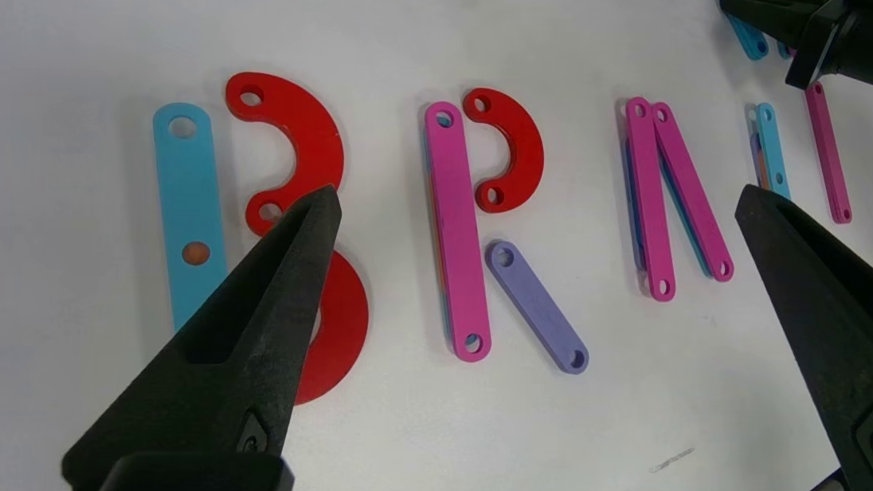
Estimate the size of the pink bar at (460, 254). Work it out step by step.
True size ≈ 13.1 cm
Edges: (442, 102), (473, 361)
Size in the image = sqrt((473 - 442)^2 + (361 - 102)^2) = 261 px
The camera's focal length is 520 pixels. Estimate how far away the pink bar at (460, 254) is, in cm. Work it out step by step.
Depth = focal length * true size / size in the image = 520 * 13.1 / 261 = 26.1 cm
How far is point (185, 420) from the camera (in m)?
0.065
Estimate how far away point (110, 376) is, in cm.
19.1
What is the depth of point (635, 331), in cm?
31.9
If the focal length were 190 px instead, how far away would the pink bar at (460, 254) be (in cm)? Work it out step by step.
Depth = focal length * true size / size in the image = 190 * 13.1 / 261 = 9.5 cm
